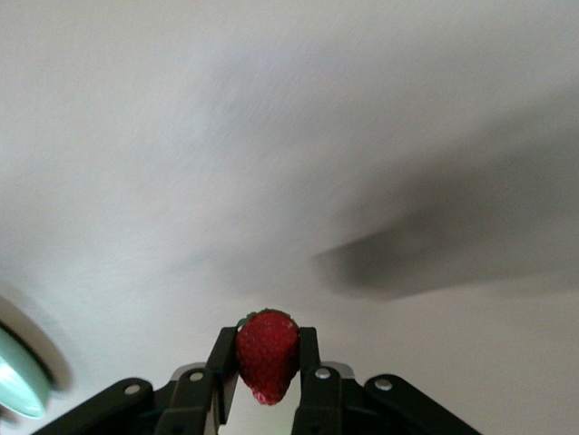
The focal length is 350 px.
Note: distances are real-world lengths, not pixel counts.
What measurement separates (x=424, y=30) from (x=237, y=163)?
3.66 inches

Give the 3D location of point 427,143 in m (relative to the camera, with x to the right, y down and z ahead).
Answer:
(0.052, -0.028, 0.130)

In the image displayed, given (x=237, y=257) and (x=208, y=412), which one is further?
(x=237, y=257)

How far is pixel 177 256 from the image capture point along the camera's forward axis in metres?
0.219

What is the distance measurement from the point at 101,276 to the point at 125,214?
0.080 m

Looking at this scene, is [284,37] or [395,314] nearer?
[284,37]

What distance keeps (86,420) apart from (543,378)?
0.627 feet

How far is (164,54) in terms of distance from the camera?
0.493 feet

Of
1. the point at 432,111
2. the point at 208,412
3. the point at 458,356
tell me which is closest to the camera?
the point at 208,412

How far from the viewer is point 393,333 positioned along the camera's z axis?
0.607 ft

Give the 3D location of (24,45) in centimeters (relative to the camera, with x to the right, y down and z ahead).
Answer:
(-13.3, -8.6, 17.6)

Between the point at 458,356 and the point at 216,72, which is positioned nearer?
the point at 216,72

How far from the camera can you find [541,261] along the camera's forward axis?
137 millimetres

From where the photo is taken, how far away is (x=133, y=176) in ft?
0.645

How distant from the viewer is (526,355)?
162 mm

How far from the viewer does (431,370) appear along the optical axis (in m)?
0.189

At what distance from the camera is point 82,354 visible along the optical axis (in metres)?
0.361

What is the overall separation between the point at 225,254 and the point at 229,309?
0.151 ft

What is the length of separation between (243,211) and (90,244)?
0.140 metres

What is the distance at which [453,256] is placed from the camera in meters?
0.150

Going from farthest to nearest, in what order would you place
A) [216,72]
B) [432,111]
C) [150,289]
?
[150,289], [216,72], [432,111]

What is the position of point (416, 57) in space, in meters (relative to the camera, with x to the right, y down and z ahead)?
(0.043, -0.054, 0.118)

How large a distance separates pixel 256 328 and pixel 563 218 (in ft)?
0.403
